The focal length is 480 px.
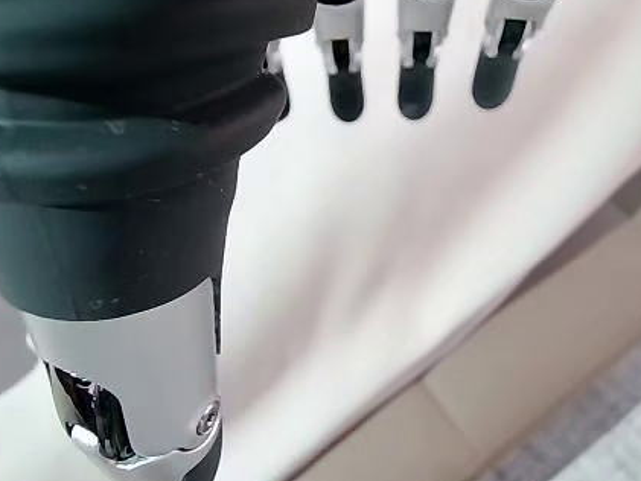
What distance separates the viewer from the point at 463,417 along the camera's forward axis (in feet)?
1.28

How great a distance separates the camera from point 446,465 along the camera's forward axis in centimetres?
39.2

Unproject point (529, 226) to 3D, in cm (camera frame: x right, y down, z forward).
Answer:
(15.9, -1.1, 35.9)

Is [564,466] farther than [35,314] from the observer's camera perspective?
Yes

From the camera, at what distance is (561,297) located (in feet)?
1.28

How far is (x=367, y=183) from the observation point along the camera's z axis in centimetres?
31.5

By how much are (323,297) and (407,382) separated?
11.2 cm

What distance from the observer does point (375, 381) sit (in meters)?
0.37

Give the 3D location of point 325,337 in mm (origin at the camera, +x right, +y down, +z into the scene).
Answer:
(4, 69, 345)

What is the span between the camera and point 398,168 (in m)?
0.32

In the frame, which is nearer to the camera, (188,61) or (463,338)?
(188,61)

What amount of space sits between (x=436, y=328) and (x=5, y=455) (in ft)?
0.99

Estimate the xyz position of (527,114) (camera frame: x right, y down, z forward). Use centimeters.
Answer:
(14.4, -8.7, 32.6)

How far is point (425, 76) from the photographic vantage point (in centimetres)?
17.1

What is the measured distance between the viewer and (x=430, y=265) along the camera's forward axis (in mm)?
349

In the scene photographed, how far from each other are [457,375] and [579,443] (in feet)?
0.75

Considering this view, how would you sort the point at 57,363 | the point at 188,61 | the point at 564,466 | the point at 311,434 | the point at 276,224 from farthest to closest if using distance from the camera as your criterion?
the point at 564,466, the point at 311,434, the point at 276,224, the point at 57,363, the point at 188,61

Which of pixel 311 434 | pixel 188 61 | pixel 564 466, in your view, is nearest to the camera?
pixel 188 61

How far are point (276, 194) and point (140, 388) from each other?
0.768 feet

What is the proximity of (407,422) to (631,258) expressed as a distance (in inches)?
9.14

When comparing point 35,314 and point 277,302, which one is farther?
point 277,302

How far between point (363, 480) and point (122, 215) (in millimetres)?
388

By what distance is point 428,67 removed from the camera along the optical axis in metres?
0.17
